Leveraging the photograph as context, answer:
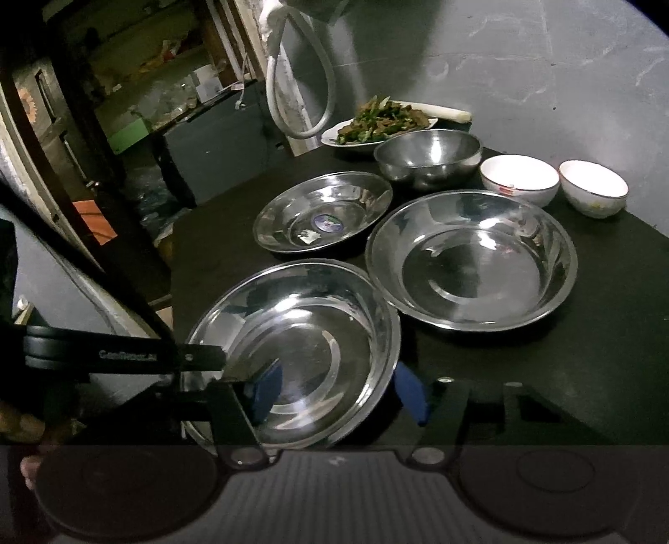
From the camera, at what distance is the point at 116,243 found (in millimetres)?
1297

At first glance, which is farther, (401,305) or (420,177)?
(420,177)

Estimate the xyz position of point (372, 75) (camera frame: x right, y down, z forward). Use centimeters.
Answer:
(6.7, -43.3, 52.1)

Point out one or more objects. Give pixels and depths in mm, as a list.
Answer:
- wooden post [233, 46]: 1253 mm

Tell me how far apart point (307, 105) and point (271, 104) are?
0.645ft

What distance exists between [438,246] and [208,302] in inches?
8.88

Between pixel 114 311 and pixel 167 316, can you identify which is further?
pixel 167 316

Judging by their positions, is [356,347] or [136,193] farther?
[136,193]

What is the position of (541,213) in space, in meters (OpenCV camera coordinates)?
(0.166, -0.061, 0.210)

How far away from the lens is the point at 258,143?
101.7 cm

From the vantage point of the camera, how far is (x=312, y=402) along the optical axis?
188 mm

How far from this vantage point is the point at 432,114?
424mm

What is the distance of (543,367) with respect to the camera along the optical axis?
158 mm

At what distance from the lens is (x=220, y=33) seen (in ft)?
4.064

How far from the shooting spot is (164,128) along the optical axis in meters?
1.436

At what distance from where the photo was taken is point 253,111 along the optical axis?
93.2 centimetres

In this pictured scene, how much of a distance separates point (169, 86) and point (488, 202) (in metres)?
1.959

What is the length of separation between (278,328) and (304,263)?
5.5 cm
